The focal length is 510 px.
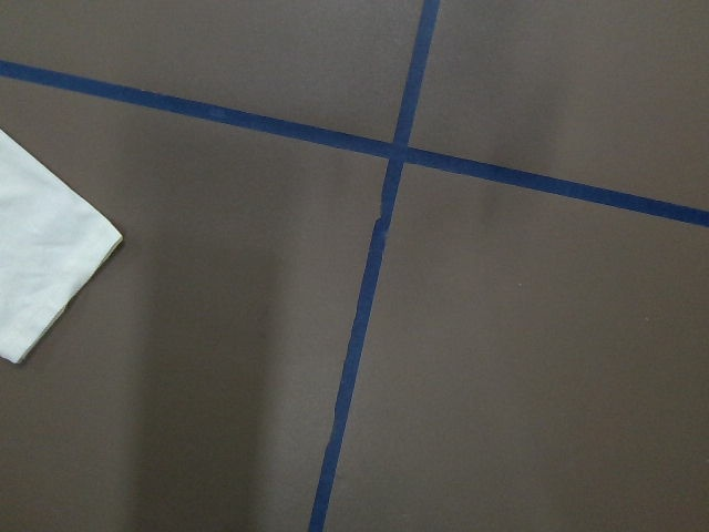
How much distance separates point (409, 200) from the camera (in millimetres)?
337

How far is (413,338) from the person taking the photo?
1.132 feet

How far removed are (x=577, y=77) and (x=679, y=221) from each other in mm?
117

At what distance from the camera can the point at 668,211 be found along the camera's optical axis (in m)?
0.337

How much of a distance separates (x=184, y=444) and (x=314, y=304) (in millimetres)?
132

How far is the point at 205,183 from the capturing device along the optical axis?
13.24 inches

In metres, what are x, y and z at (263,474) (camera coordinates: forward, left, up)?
(0.353, 0.064, -0.145)

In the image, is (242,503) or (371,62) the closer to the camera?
(371,62)

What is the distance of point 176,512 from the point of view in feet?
1.166

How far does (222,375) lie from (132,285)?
85mm

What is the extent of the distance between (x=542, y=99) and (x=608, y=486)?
26.7 cm

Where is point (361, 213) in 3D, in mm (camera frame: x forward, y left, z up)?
(338, -4, 34)

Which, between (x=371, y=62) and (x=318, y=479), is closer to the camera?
(x=371, y=62)

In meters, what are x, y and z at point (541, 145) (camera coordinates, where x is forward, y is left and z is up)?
(0.333, -0.120, 0.077)

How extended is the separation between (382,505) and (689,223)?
281 millimetres

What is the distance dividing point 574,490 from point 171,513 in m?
0.280

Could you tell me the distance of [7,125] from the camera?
0.334 m

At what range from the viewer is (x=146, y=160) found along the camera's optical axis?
33.5 centimetres

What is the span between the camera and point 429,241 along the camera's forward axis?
339mm

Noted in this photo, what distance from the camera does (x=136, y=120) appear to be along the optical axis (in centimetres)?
33.3
